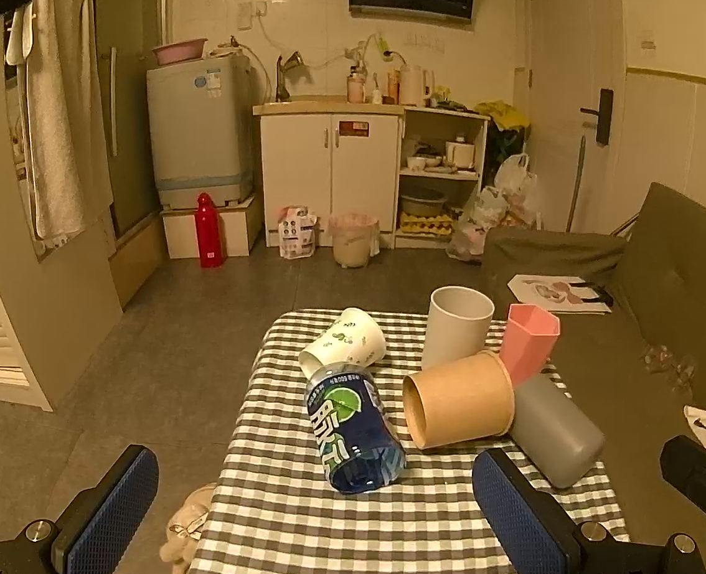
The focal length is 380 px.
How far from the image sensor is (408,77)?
1.859 meters

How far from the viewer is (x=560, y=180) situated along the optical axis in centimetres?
171.3

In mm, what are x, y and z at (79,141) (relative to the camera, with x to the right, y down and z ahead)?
(-918, -552, 1014)

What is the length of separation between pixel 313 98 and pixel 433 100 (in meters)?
0.683

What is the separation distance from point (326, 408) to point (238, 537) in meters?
0.134

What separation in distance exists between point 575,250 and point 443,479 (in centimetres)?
114.3

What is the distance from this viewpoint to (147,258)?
174.7cm

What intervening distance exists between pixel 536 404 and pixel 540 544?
296 mm

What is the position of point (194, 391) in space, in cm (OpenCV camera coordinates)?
(-49.3, 31.8, 108.9)

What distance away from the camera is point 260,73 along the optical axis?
2.002 metres

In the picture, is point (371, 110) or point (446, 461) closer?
point (446, 461)

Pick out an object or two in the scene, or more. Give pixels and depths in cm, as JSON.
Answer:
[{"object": "blue printed cup", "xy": [353, 432], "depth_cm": 28.5}, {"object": "white patterned cup", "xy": [344, 345], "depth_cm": 40.5}, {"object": "tan paper cup", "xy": [459, 410], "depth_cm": 31.6}, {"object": "grey cup", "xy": [556, 435], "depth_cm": 29.7}, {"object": "pink cup", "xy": [531, 342], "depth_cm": 37.9}, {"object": "soft toy", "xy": [188, 531], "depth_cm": 56.6}]

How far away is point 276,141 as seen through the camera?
6.042ft

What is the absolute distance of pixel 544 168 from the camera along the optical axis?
1.866 metres

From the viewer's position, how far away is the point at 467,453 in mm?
342

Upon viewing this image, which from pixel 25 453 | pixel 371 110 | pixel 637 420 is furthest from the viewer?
pixel 371 110

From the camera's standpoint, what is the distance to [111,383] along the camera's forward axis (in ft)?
3.518

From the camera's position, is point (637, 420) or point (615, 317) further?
point (615, 317)
